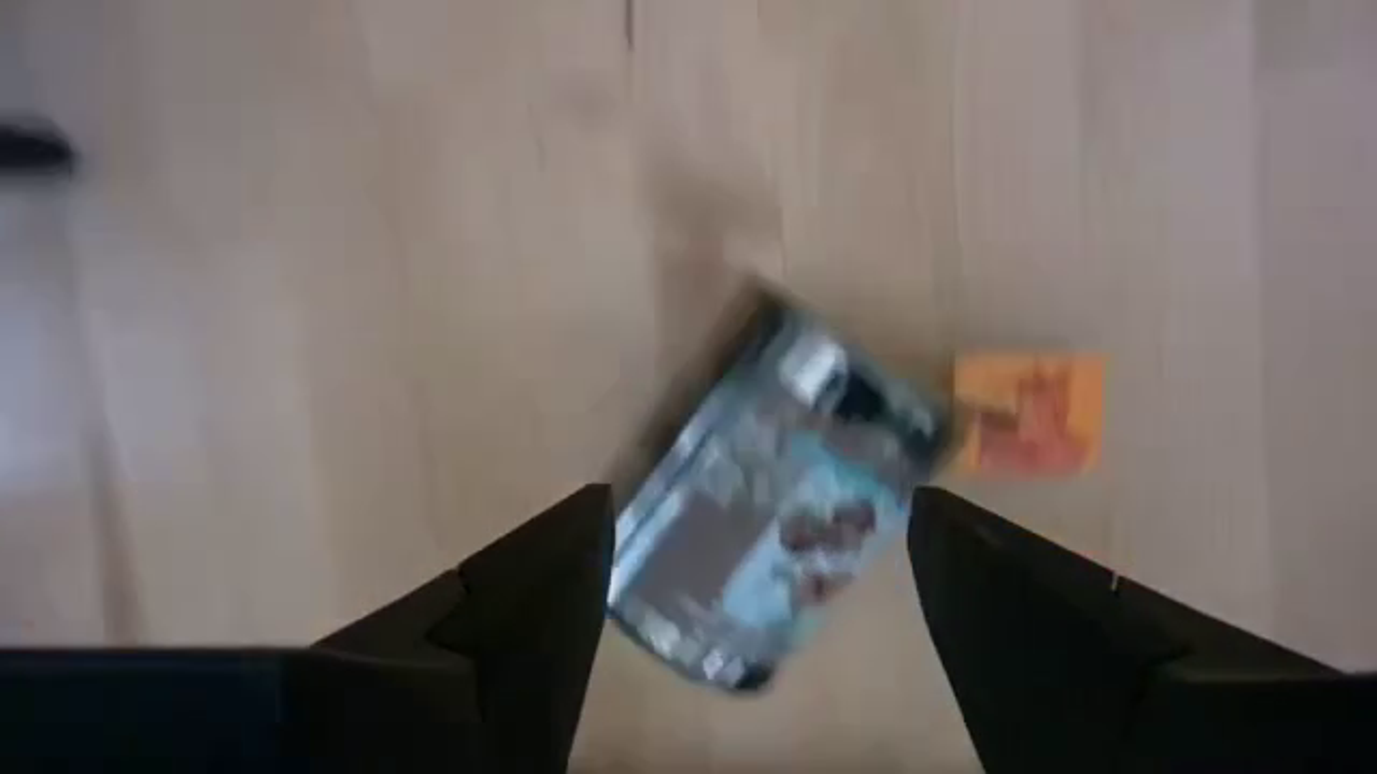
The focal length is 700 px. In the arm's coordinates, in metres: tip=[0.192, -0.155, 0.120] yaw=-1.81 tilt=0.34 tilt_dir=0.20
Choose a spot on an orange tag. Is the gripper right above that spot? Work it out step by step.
Orange tag: pixel (1031, 416)
Spot straight below the gripper: (777, 449)
Error right in the image ≈ 0.077 m
Error up in the image ≈ 0.008 m
Image right, in the arm's axes = (cos(yaw), sin(yaw)) = (cos(-1.81), sin(-1.81)) = (-0.237, -0.972)
Image up, in the arm's axes = (-sin(yaw), cos(yaw)) = (0.972, -0.237)
Move = error right × image right + error up × image up = 0.077 × (-0.237, -0.972) + 0.008 × (0.972, -0.237) = (-0.010, -0.077) m
New position = tip + move = (0.192, -0.155) + (-0.010, -0.077) = (0.182, -0.232) m
Length of the move = √((-0.010)² + (-0.077)²) = 0.078 m
Lined up (within 0.02 m)? 0.078 ≥ 0.02, so no
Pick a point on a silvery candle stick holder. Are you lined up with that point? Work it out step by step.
Silvery candle stick holder: pixel (764, 517)
Spot straight below the gripper: (777, 449)
Error right in the image ≈ -0.004 m
Error up in the image ≈ -0.019 m
Image right, in the arm's axes = (cos(yaw), sin(yaw)) = (cos(-1.81), sin(-1.81)) = (-0.237, -0.972)
Image up, in the arm's axes = (-sin(yaw), cos(yaw)) = (0.972, -0.237)
Move = error right × image right + error up × image up = -0.004 × (-0.237, -0.972) + (-0.019) × (0.972, -0.237) = (-0.018, 0.008) m
New position = tip + move = (0.192, -0.155) + (-0.018, 0.008) = (0.174, -0.147) m
Length of the move = √((-0.018)² + 0.008²) = 0.01970 m
Lined up (within 0.02 m)? 0.01970 < 0.02, so yes
